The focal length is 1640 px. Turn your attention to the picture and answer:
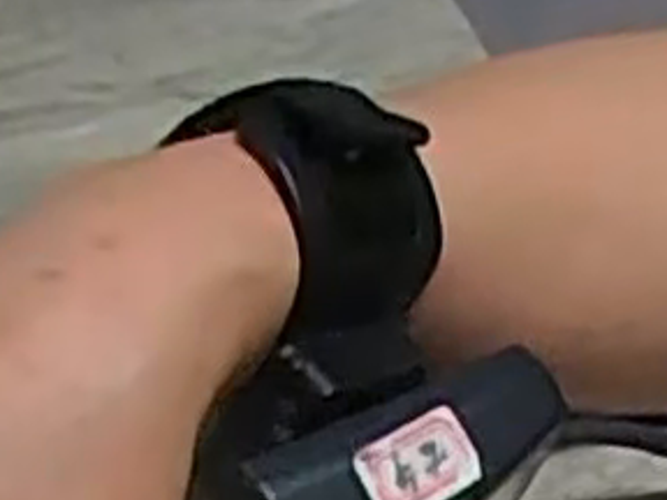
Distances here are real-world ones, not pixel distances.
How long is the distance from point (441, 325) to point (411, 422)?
2.6 cm

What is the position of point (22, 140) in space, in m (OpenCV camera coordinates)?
(-0.087, -0.031, 0.453)

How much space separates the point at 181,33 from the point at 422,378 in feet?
0.746

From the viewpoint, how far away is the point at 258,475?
268 mm

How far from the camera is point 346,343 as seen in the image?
0.290 meters

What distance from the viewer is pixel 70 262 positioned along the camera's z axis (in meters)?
0.251

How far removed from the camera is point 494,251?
12.20 inches

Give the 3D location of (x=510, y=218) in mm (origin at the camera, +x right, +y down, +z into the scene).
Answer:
(33, -6, 311)

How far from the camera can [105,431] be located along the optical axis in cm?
23.5

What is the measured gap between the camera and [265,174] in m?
0.277

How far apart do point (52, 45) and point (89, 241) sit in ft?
0.805

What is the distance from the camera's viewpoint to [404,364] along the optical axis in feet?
0.969

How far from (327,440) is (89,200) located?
0.186 feet

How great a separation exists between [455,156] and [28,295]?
93 millimetres

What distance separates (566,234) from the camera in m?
0.320

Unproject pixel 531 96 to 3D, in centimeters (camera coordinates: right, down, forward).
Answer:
(3.9, -3.0, 33.0)

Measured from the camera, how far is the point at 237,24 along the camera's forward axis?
1.653ft

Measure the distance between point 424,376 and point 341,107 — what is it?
1.99 inches
